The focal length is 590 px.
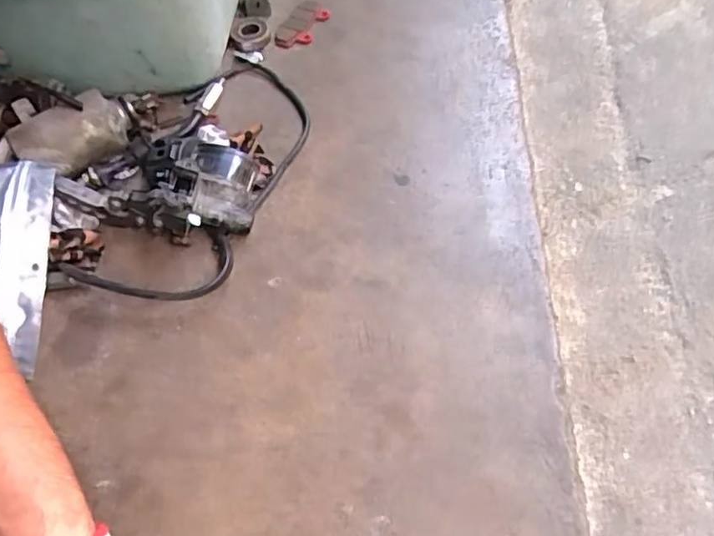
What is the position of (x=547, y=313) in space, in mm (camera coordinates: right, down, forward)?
(147, 35, 454)

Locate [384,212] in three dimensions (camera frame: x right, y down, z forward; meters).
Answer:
(0.024, -0.048, 0.509)

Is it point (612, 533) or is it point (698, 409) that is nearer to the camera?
point (612, 533)

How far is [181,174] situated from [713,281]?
1.458ft

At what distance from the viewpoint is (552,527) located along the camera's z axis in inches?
14.56

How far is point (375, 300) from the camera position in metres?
0.467

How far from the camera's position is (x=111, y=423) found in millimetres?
423

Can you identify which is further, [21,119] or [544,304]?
[21,119]

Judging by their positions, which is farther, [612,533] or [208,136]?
[208,136]

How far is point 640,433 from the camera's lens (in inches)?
16.27

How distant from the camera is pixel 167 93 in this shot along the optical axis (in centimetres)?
58.3

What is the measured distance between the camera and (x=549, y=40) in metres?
0.642

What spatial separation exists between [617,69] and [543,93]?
0.299 ft

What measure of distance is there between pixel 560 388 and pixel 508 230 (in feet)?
0.449

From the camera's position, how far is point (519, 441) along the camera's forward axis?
0.400 meters

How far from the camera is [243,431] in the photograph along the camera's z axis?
41.6cm

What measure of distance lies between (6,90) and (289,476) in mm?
435

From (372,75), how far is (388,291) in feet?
0.826

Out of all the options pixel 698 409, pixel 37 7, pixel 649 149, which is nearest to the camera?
pixel 698 409

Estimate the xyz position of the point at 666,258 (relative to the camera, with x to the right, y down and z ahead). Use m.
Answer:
(0.259, -0.008, 0.494)

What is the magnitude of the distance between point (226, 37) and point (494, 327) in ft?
1.331

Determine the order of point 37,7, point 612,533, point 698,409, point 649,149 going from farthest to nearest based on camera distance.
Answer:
point 649,149, point 37,7, point 698,409, point 612,533

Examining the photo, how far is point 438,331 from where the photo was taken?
17.75 inches
